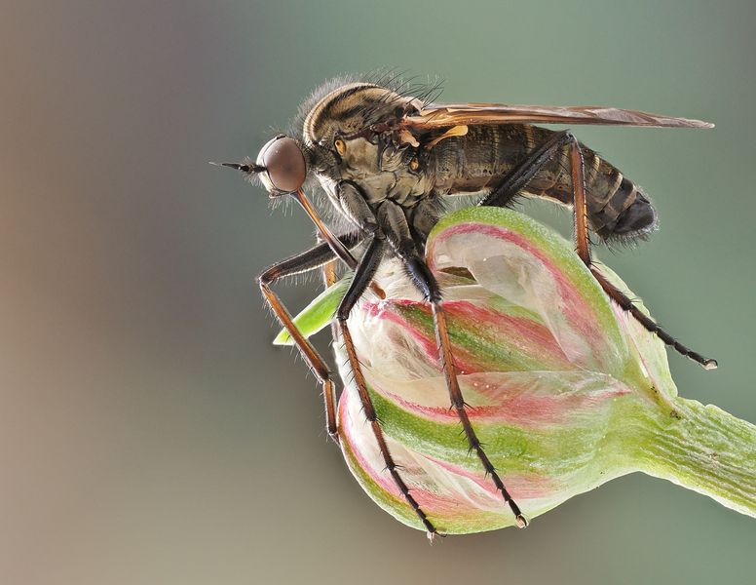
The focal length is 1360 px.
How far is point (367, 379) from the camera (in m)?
0.026
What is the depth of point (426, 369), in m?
0.026
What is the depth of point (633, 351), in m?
0.026
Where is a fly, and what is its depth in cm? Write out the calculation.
Location: (409, 191)
Edge pixels: (222, 164), (709, 125)
Apparent size = sqrt((709 - 222)**2 + (164 - 125)**2) = 489 px
Real size ~ 1.1 cm
Distance = focal length * real size / apparent size = 1360 * 1.1 / 489 = 3.1 cm
